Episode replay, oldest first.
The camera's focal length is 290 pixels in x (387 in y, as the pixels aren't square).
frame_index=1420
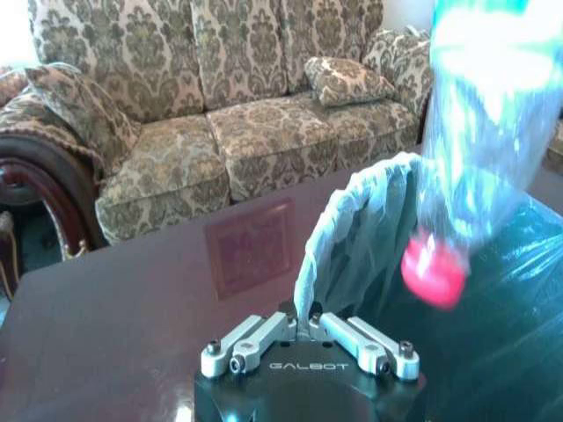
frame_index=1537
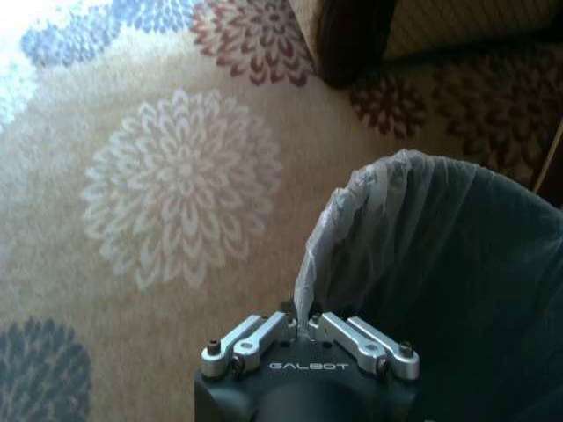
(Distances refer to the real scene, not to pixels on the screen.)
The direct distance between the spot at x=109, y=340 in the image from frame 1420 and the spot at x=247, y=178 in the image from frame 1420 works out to 0.80 m.
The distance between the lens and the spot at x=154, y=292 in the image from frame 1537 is 0.58 m.
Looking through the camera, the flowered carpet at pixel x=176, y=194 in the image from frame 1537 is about 0.69 m away.
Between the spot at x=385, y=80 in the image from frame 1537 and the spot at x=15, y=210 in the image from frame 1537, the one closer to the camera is the spot at x=15, y=210 in the image from frame 1537.
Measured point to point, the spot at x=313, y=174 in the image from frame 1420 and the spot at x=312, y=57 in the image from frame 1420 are 0.70 m apart.
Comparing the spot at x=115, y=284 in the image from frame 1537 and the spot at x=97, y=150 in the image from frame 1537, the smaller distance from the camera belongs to the spot at x=115, y=284 in the image from frame 1537.
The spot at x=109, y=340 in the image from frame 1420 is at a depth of 0.58 m.
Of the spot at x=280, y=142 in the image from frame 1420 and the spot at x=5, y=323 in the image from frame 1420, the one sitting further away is the spot at x=280, y=142 in the image from frame 1420.
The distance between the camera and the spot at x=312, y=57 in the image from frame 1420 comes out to 1.78 m.
